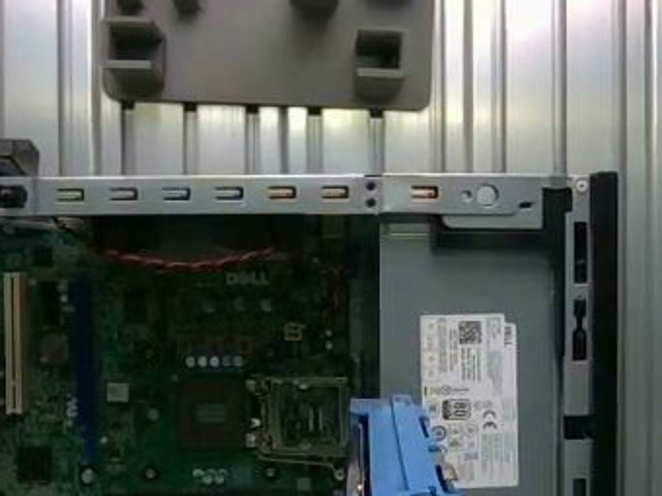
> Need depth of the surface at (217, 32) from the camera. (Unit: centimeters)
Around 49.5 cm.
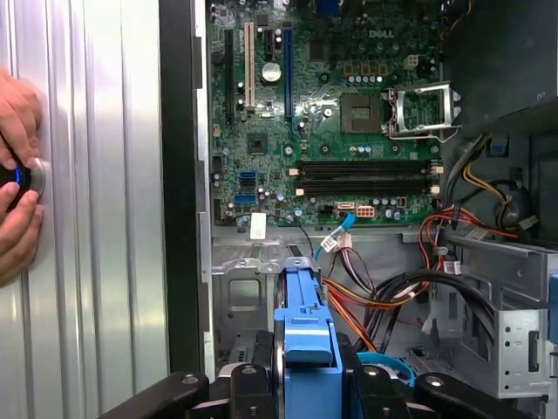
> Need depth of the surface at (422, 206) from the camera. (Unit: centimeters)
Around 37.2 cm.
